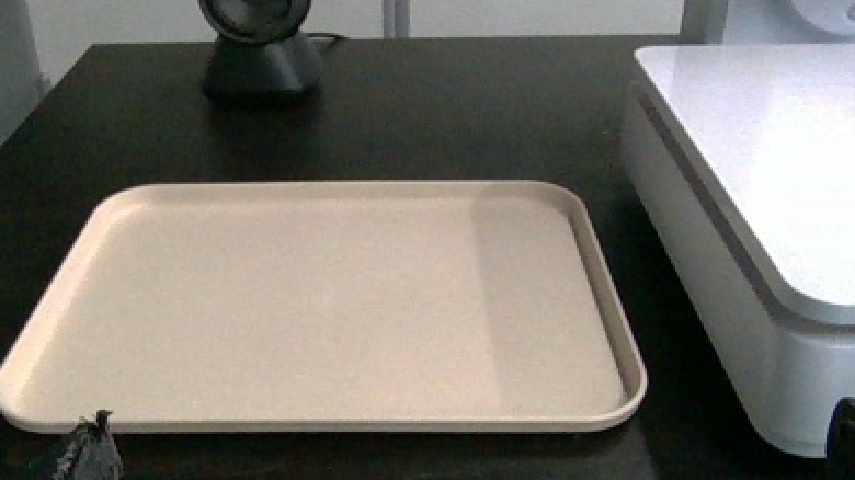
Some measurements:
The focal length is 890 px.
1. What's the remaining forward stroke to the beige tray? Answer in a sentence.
The approach depth from the fingertips to the beige tray is about 32.6 cm.
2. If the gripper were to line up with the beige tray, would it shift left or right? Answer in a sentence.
With the gripper as reference, the beige tray sits to the left.
